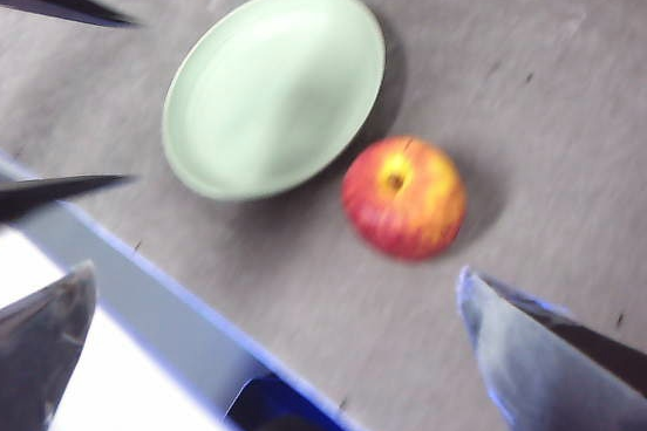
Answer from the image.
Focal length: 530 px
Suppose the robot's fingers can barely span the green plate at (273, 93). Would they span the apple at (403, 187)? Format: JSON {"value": "yes"}
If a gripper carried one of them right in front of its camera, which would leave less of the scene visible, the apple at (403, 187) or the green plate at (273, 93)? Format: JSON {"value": "the green plate"}
